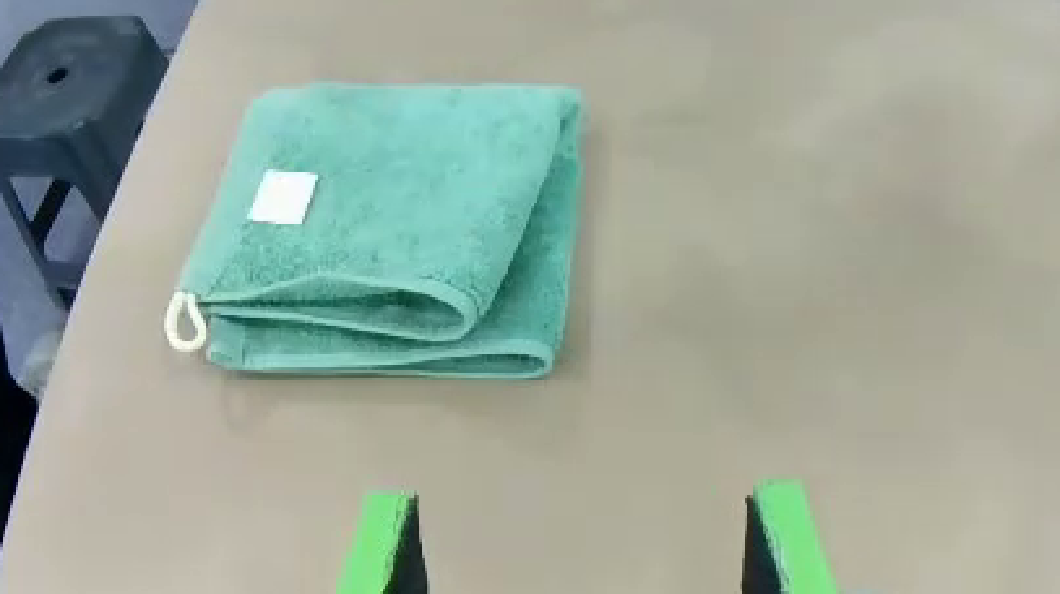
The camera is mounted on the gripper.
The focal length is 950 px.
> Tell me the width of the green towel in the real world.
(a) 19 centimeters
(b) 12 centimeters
a
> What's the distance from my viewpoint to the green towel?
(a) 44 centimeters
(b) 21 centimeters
a
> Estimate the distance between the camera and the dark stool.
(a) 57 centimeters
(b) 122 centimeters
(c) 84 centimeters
b
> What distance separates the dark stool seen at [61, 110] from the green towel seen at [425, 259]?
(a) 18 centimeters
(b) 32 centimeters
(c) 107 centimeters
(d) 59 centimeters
c
